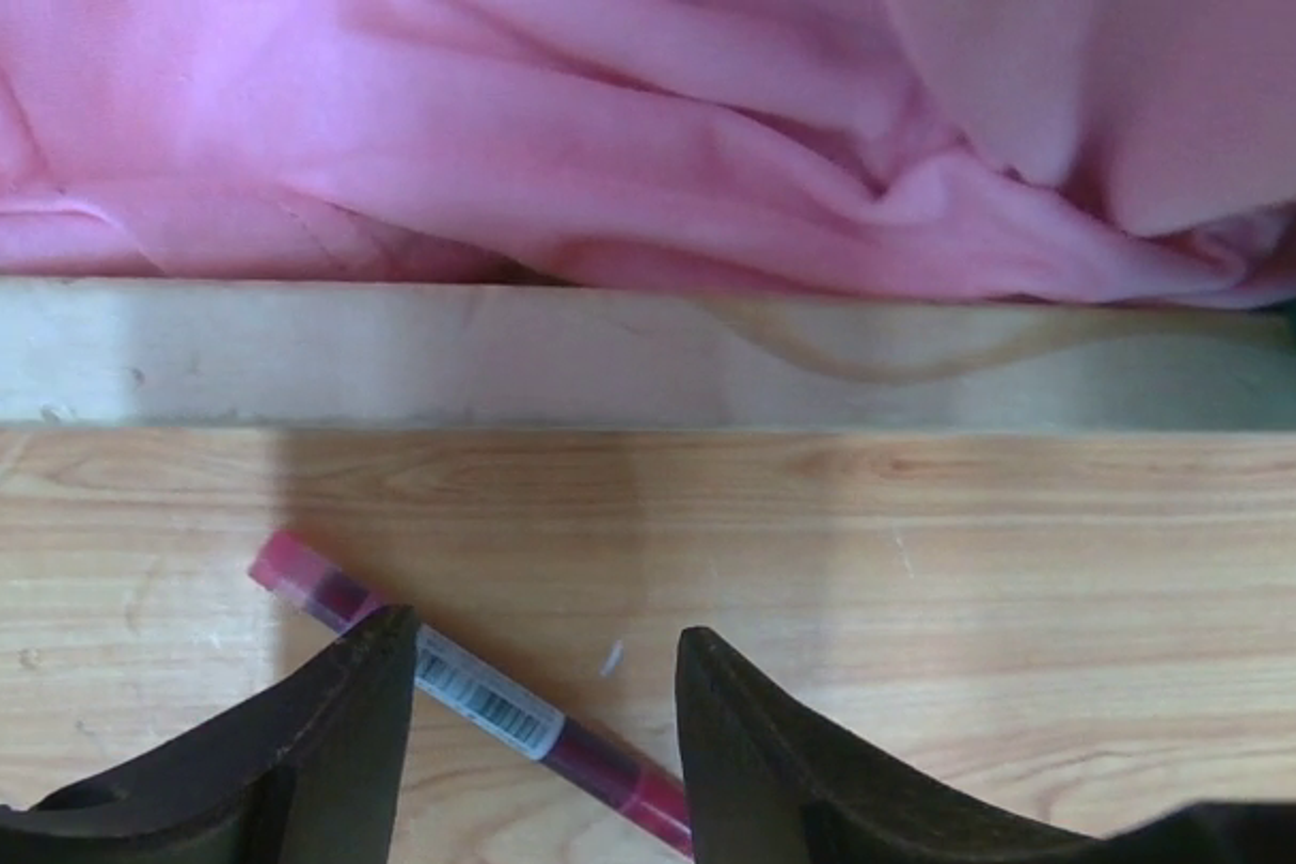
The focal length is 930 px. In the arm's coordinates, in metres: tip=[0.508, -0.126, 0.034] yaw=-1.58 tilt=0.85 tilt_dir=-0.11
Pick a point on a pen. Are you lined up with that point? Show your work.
Pen: at (626, 784)
Where the gripper would land if it went straight down: (533, 623)
Error right in the image ~ 0.016 m
Error up in the image ~ -0.027 m
Image right, in the arm's axes = (cos(yaw), sin(yaw)) = (cos(-1.58), sin(-1.58)) = (-0.009, -1.000)
Image up, in the arm's axes = (-sin(yaw), cos(yaw)) = (1.000, -0.009)
Move = error right * image right + error up * image up = 0.016 * (-0.009, -1.000) + (-0.027) * (1.000, -0.009) = (-0.027, -0.016) m
Target = tip + move = (0.508, -0.126) + (-0.027, -0.016) = (0.481, -0.142) m
Length of the move = sqrt((-0.027)**2 + (-0.016)**2) = 0.031 m
Lined up (within 0.02 m)? 0.031 >= 0.02, so no
